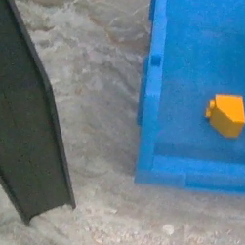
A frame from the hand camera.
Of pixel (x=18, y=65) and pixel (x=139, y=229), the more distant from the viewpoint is pixel (x=139, y=229).
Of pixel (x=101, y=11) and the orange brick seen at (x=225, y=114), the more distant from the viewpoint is pixel (x=101, y=11).
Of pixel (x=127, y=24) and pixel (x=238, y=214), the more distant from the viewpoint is pixel (x=127, y=24).
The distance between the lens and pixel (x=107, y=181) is 36.5 cm.
